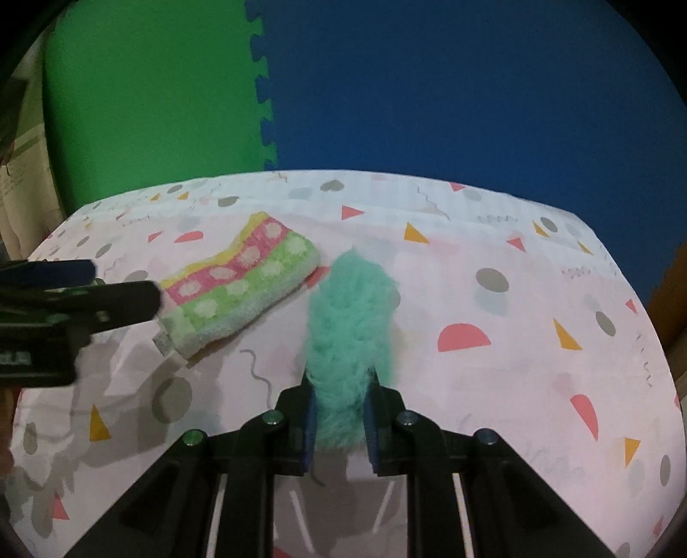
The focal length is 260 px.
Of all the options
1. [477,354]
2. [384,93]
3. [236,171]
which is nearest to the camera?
[477,354]

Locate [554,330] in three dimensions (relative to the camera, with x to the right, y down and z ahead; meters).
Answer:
(0.173, 0.027, 0.159)

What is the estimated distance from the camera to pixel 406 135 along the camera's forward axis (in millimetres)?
319

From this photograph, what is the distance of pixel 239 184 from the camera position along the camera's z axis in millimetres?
356

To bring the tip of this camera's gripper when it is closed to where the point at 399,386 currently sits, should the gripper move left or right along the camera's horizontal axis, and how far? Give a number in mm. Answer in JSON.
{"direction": "right", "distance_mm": 33}

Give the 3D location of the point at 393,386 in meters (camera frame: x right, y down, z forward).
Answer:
(0.031, 0.050, 0.140)

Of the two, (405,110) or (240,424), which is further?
(405,110)

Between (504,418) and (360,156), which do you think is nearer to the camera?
(504,418)

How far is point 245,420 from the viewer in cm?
12.6

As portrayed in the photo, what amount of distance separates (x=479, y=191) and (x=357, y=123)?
0.203 meters

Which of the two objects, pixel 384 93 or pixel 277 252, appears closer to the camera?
pixel 277 252

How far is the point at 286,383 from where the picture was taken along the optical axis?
143 millimetres

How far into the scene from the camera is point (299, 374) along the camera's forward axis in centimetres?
14.7

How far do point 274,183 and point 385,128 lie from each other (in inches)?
7.07

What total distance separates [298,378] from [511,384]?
13.2 cm

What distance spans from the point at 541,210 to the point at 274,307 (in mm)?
409

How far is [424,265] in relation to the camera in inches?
8.40

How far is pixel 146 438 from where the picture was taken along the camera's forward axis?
0.359ft

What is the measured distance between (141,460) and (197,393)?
0.060 meters

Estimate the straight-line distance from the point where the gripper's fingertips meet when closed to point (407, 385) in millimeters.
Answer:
41

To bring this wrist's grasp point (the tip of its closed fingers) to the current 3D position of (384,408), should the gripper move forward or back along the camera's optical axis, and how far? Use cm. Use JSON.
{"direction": "back", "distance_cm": 4.2}

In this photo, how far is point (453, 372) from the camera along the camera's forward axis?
0.469 ft

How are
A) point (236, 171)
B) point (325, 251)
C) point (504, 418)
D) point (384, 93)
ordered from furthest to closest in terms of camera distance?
point (236, 171) > point (384, 93) > point (325, 251) > point (504, 418)

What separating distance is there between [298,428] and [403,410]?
0.124 feet

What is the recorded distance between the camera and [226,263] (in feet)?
0.592

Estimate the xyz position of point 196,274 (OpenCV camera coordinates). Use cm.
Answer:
(-10.1, -1.6, 16.7)

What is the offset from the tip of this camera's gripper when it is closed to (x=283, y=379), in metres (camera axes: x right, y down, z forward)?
(-0.033, 0.011, 0.016)
